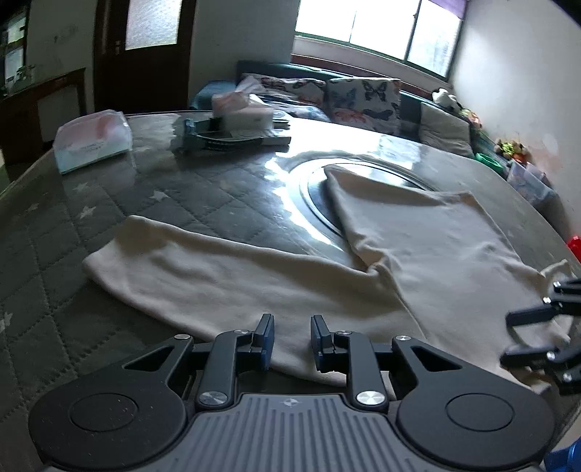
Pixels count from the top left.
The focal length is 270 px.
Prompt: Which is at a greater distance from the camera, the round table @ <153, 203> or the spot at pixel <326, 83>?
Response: the spot at pixel <326, 83>

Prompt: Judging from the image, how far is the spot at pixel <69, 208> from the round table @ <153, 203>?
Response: Around 10.7 cm, point to point.

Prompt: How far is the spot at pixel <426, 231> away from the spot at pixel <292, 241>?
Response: About 17.2 cm.

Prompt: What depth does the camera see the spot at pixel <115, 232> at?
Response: It's roughly 20.5 cm from the lens.

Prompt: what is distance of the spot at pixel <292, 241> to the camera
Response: That's 23.7 cm.

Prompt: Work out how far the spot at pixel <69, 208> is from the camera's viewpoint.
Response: That's 21.6 cm.

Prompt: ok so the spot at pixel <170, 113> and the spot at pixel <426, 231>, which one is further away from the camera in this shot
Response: The farther one is the spot at pixel <170, 113>.

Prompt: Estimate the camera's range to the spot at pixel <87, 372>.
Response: I'd estimate 11.5 cm.

